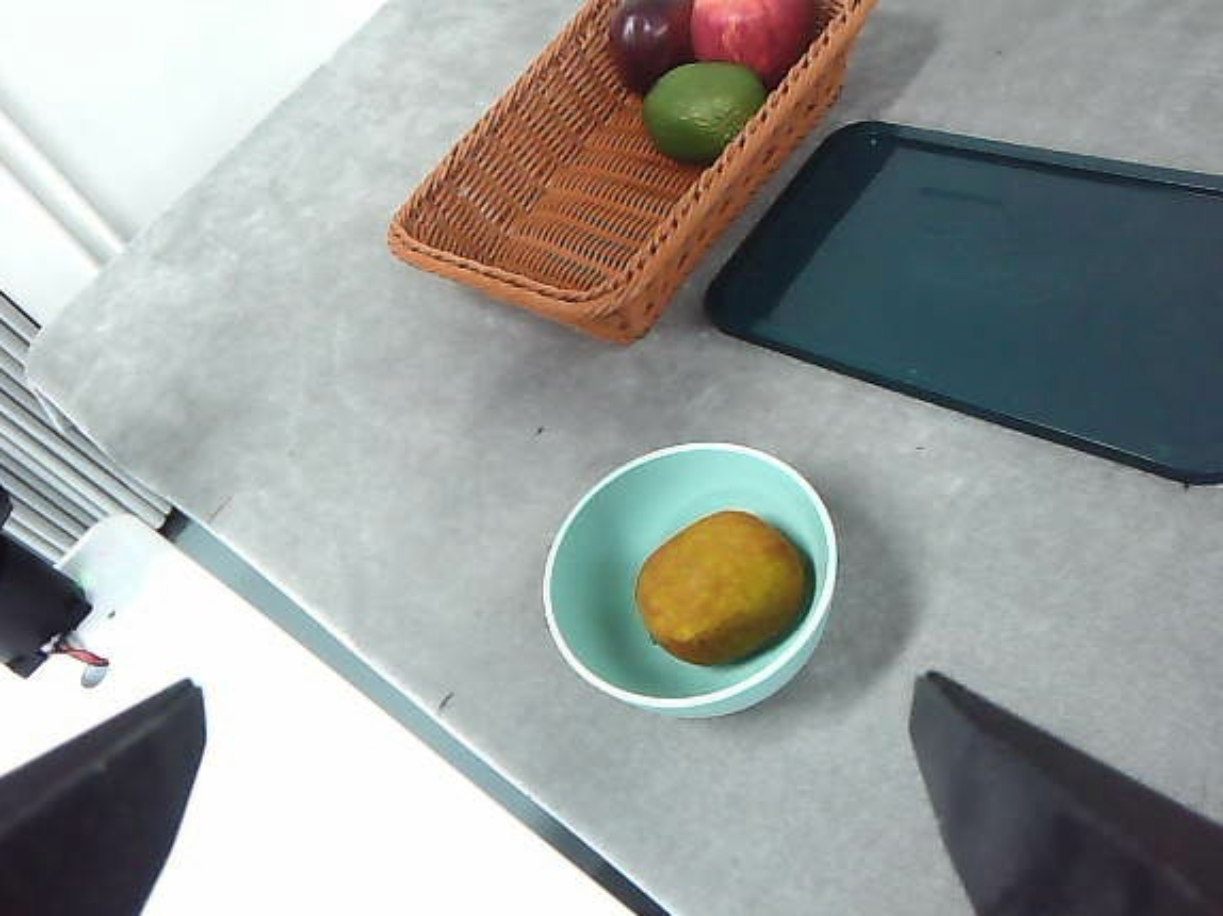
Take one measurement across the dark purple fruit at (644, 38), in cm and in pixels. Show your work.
Actual size ≈ 5.1 cm
Edges: (610, 38), (689, 38)
Apparent size = 689 - 610 = 79 px
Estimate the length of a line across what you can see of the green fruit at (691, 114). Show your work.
Actual size ≈ 6.3 cm
Edges: (659, 151), (734, 65)
Apparent size = √((734 - 659)² + (151 - 65)²) = 114 px
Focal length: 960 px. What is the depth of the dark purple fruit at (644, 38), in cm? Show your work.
Distance from the camera = focal length × actual size / apparent size = 960 × 5.1 / 79 = 62.0 cm
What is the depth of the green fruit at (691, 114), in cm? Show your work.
Distance from the camera = focal length × actual size / apparent size = 960 × 6.3 / 114 = 53.1 cm
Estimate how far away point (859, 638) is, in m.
0.40
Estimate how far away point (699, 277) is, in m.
0.55
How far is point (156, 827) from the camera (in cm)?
11.0
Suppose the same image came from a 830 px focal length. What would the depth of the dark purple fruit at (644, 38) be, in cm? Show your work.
Distance from the camera = focal length × actual size / apparent size = 830 × 5.1 / 79 = 53.6 cm
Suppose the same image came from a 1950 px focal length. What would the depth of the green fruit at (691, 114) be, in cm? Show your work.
Distance from the camera = focal length × actual size / apparent size = 1950 × 6.3 / 114 = 107.8 cm
